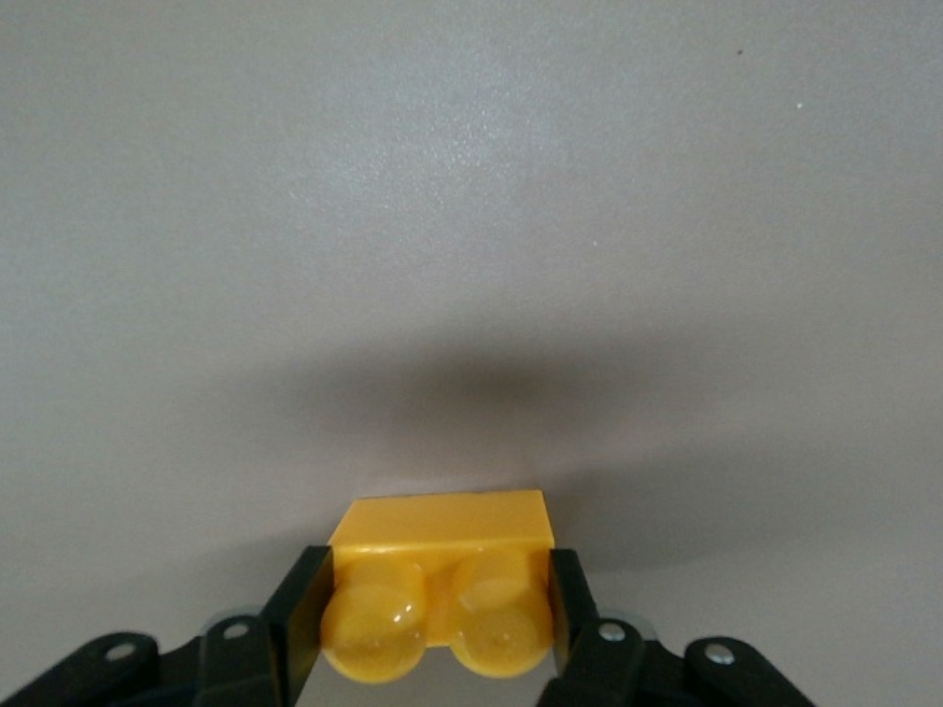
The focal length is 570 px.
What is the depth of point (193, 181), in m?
0.169
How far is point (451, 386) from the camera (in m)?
0.180
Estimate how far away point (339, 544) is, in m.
0.157
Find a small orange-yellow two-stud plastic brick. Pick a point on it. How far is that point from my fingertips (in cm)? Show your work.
Where the fingertips would meet: pixel (440, 575), depth ~ 16.4 cm
Small orange-yellow two-stud plastic brick: pixel (447, 567), depth ~ 15.5 cm
Ahead = object depth - fingertip depth = 15.5 - 16.4 = -0.9 cm
Right of the fingertips ~ 0.2 cm
Down from the fingertips ~ -0.6 cm
Total distance = sqrt(ahead**2 + right**2 + down**2) = sqrt((-0.9)**2 + 0.2**2 + (-0.6)**2) = 1.1 cm
